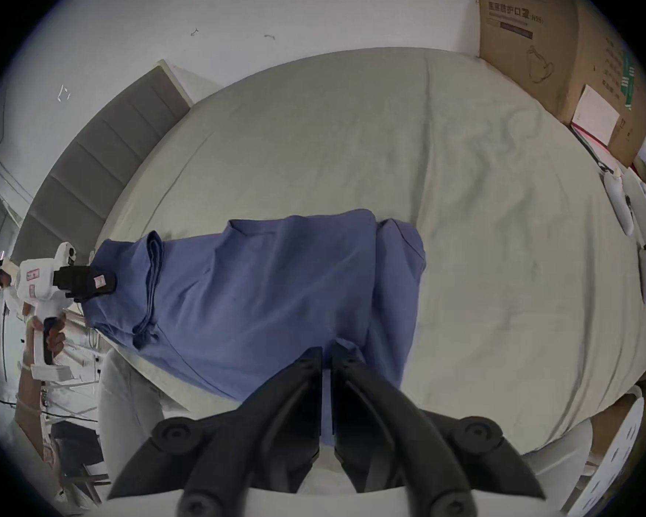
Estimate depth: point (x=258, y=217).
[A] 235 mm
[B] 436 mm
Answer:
[A] 235 mm
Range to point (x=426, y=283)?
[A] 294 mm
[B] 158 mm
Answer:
[B] 158 mm
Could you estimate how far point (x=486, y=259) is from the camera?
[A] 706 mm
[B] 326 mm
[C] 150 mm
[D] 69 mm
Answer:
[C] 150 mm
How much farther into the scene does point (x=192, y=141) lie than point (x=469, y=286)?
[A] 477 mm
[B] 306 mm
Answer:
[B] 306 mm
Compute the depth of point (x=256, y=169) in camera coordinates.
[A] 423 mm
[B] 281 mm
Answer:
[B] 281 mm
